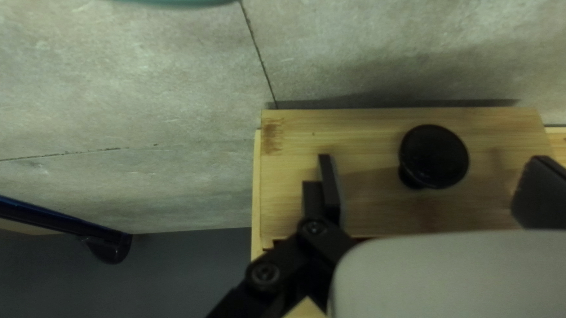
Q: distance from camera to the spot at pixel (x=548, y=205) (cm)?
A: approx. 12.9 centimeters
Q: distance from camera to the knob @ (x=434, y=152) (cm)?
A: approx. 15.9 centimeters
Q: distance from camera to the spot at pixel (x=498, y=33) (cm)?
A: approx. 14.3 centimeters
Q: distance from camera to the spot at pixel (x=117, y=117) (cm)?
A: approx. 20.3 centimeters
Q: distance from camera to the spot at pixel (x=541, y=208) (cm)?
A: approx. 13.3 centimeters
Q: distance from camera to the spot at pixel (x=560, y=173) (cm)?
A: approx. 12.6 centimeters
